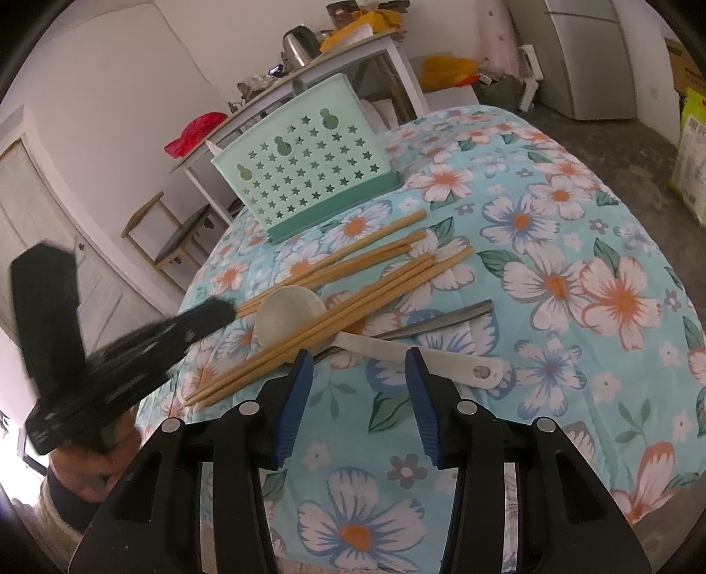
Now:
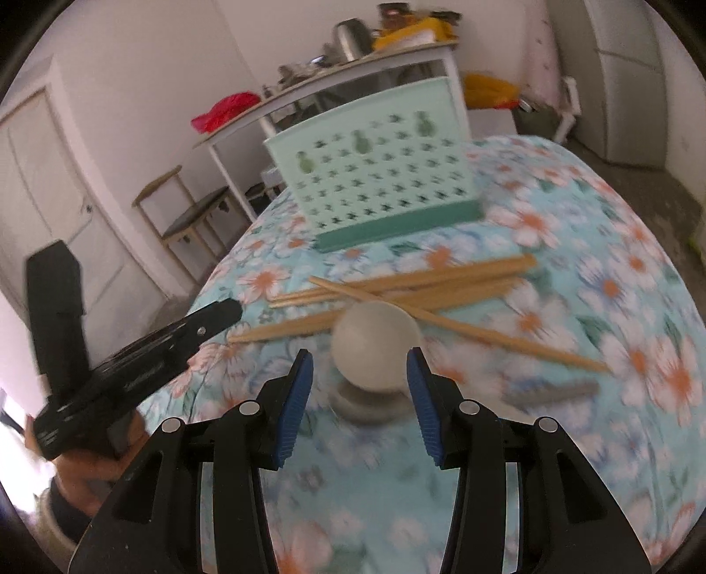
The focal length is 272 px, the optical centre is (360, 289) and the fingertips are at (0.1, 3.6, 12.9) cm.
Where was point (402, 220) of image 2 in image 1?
[331, 203]
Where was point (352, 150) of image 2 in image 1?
[278, 154]
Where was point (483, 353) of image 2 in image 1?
[384, 298]
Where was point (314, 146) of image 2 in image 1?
[249, 157]
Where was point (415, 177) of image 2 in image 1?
[333, 165]
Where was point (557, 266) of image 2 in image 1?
[463, 212]
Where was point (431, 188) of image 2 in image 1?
[349, 171]
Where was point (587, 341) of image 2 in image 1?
[487, 272]
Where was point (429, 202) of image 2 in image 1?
[350, 182]
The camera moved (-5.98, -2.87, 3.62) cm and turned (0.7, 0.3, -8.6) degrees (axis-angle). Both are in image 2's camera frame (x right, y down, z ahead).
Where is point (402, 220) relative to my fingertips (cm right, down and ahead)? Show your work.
Same point in image 1: (331, 203)
Lens distortion: small
Corrected for the turn = (331, 203) rotated by (-0.7, -0.3, 8.6) degrees = (343, 203)
Parallax in x = 343 - 402 = -59 px
Pixels from centre = 343 - 360 = -17 px
Depth = (focal length × move right - pixels from centre × move ahead) / parallax = (272 × (-5.98) - (-17) × 3.62) / (-59) = (-1626.56 - (-61.54)) / (-59) = -1565.02 / (-59) = 26.5 cm
Right of the camera ≈ 4.2 cm
Down from the camera ≈ -7.0 cm
From the fingertips = (right, down, depth) - fingertips = (4.2, -7.0, 26.5) - (0.1, 3.6, 12.9) = (4.1, -10.6, 13.6) cm
Is that point where the fingertips would close? no
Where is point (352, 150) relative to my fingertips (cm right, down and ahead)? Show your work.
Same point in image 1: (278, 154)
Lens distortion: too large to triangulate
Depth ≈ 22.0 cm
Right of the camera ≈ -0.7 cm
Down from the camera ≈ -12.4 cm
From the fingertips = (right, down, depth) - fingertips = (-0.7, -12.4, 22.0) - (0.1, 3.6, 12.9) = (-0.8, -16.0, 9.1) cm
Is that point where the fingertips would close? no
